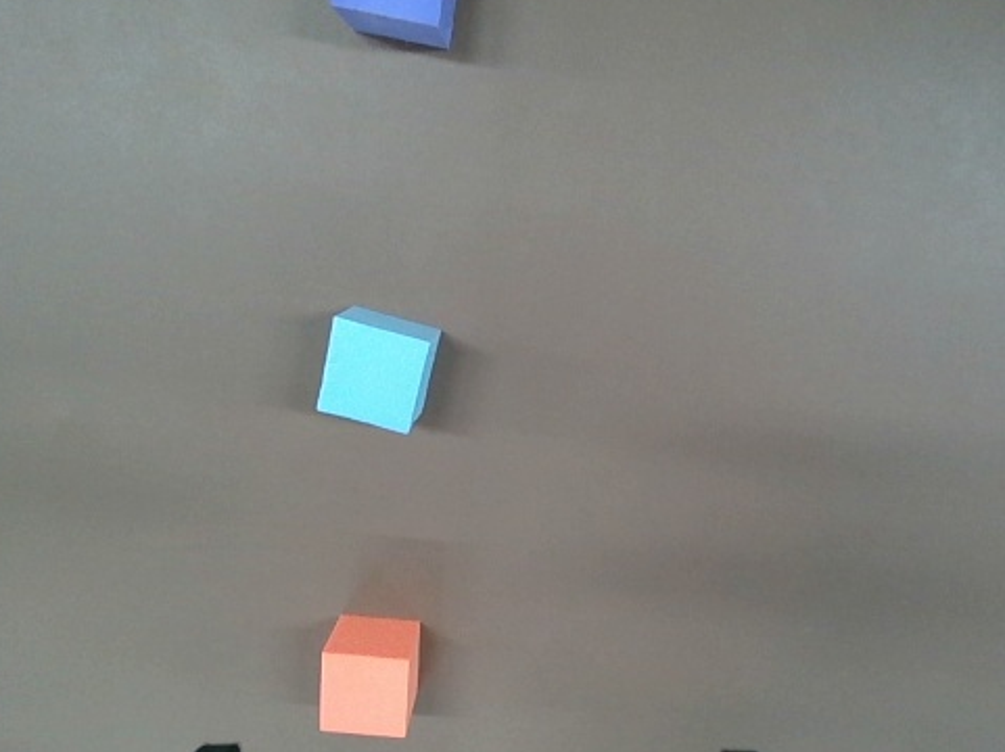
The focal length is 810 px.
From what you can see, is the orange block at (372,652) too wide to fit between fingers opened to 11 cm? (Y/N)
N.
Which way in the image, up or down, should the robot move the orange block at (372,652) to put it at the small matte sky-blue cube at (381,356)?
Up.
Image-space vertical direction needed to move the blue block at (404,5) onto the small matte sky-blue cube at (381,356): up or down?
Down.
